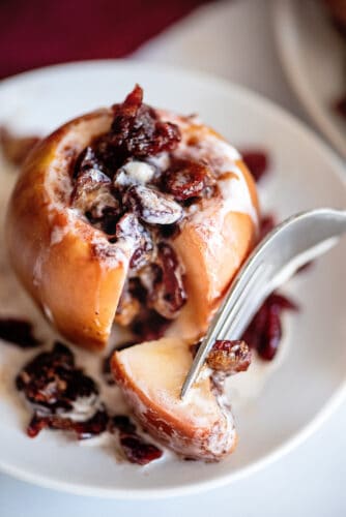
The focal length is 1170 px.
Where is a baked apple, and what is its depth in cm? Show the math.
Pixel: (131, 222)
Edges: (19, 276), (244, 166)
Apparent size = √((244 - 19)² + (276 - 166)²) = 250 px
True size ≈ 7.7 cm
Depth = focal length × true size / apparent size = 1170 × 7.7 / 250 = 36.0 cm
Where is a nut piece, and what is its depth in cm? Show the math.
Pixel: (229, 357)
Edges: (207, 359), (250, 355)
Apparent size = √((250 - 207)² + (359 - 355)²) = 43 px
True size ≈ 1.3 cm
Depth = focal length × true size / apparent size = 1170 × 1.3 / 43 = 35.4 cm
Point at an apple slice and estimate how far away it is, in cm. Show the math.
Pixel: (165, 403)
Edges: (127, 348), (225, 455)
Apparent size = √((225 - 127)² + (455 - 348)²) = 145 px
True size ≈ 4.2 cm
Depth = focal length × true size / apparent size = 1170 × 4.2 / 145 = 33.9 cm
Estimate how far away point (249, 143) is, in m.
0.427
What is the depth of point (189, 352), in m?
0.350
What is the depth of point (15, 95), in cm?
42.1
